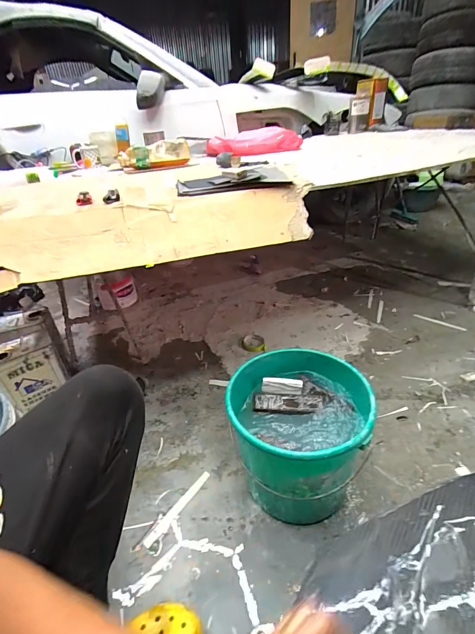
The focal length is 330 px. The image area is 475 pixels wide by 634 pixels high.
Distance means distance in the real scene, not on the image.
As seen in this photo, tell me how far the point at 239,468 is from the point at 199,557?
0.20 meters

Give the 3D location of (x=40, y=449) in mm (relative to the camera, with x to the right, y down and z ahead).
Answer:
(-243, 163, 402)

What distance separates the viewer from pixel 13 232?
0.66 metres

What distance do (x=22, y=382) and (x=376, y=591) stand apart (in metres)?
0.89

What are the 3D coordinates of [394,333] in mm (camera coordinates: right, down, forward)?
(570, 61, 1183)

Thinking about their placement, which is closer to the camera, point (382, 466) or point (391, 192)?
point (382, 466)

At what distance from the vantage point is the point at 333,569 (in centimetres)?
39.1

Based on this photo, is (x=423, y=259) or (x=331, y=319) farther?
(x=423, y=259)

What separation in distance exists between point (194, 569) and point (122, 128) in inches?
65.47

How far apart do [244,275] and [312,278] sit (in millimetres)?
352

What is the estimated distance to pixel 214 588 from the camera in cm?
59.1

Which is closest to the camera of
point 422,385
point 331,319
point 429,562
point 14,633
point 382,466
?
point 14,633

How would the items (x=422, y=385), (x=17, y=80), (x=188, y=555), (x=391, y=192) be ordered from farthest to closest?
(x=391, y=192) > (x=17, y=80) > (x=422, y=385) > (x=188, y=555)

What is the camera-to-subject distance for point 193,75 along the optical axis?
1876 mm

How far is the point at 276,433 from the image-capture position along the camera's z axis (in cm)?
64.3

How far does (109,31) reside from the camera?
5.493 feet

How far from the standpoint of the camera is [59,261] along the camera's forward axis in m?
0.65

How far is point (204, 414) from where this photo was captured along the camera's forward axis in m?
0.92

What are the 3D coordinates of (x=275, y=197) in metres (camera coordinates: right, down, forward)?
(0.095, -0.300, 0.816)

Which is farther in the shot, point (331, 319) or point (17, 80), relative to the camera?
point (17, 80)

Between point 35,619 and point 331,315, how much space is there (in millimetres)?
1224

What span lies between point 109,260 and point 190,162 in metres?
0.88

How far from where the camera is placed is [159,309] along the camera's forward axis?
1468 millimetres
